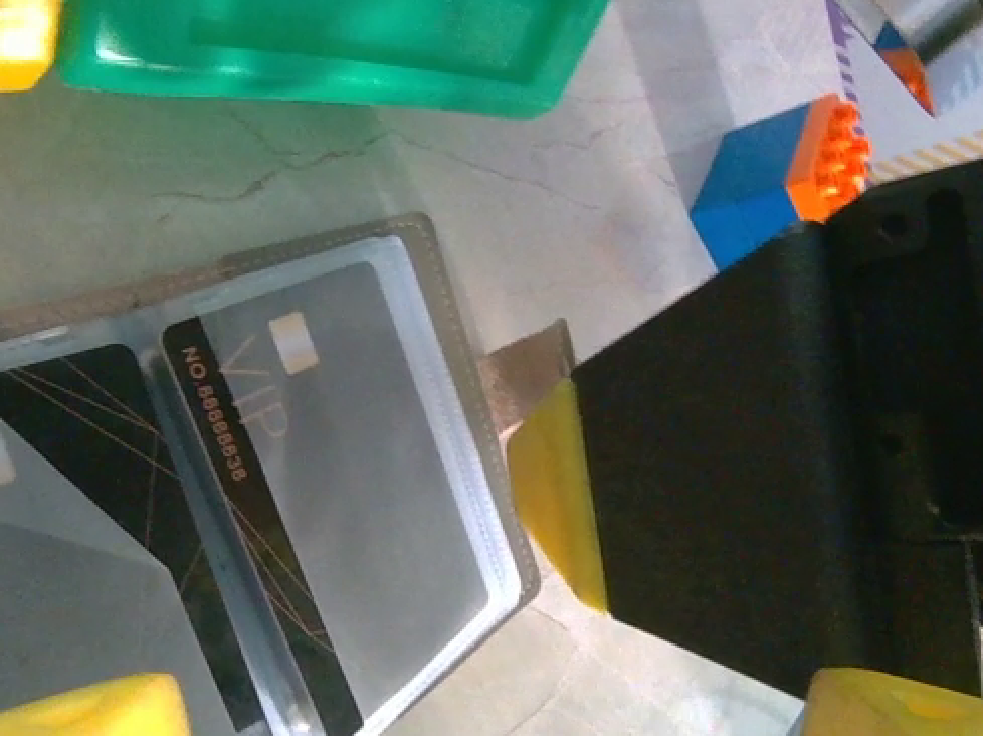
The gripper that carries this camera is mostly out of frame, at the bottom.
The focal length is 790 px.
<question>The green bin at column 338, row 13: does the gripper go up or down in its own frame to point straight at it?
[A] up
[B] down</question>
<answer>A</answer>
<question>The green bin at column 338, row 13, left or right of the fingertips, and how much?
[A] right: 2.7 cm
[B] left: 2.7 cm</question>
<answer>B</answer>
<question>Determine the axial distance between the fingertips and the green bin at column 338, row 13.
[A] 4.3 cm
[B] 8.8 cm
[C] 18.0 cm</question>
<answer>B</answer>
